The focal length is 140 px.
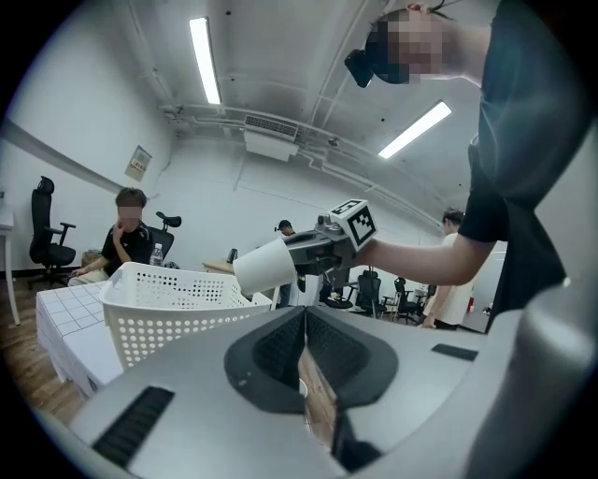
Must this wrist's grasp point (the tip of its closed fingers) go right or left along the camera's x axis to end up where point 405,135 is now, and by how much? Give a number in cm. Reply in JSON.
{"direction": "right", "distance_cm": 143.8}

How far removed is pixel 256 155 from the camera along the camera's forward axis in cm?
278.5

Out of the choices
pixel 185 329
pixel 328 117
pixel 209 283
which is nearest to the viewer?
pixel 185 329

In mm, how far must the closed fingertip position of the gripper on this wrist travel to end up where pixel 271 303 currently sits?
259

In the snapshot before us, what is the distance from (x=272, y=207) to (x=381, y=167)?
279.1 cm

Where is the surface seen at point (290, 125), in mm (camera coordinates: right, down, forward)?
(-171, -1912, 2011)

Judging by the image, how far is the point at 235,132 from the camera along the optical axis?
259.6cm

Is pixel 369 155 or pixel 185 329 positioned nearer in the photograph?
pixel 185 329

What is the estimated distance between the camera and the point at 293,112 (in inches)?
81.61

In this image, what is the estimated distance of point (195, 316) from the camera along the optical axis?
0.194 metres

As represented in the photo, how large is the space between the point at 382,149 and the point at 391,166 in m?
1.502

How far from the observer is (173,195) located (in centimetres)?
240.0

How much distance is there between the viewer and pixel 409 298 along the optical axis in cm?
310.9

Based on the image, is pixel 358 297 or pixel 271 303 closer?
pixel 271 303

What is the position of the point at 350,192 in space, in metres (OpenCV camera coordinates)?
(1.201, -1.102, 3.150)

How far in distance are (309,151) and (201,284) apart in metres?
2.877

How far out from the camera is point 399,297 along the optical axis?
2.680m

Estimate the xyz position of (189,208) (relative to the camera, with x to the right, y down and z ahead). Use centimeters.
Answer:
(-231.9, -63.8, 247.0)

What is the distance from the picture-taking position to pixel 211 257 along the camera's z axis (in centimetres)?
252.8

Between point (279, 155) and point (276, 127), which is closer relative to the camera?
point (276, 127)

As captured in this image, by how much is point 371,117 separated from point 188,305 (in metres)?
3.234

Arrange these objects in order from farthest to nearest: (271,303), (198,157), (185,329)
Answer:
(198,157), (271,303), (185,329)

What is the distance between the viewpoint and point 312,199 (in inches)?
116.97

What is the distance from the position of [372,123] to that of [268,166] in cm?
223.9

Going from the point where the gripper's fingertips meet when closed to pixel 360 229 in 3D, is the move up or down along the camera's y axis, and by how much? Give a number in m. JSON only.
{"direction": "up", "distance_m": 0.068}

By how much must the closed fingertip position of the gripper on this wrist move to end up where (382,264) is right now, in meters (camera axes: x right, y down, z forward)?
(0.153, -0.003, 0.141)

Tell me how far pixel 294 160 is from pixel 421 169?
10.204 feet
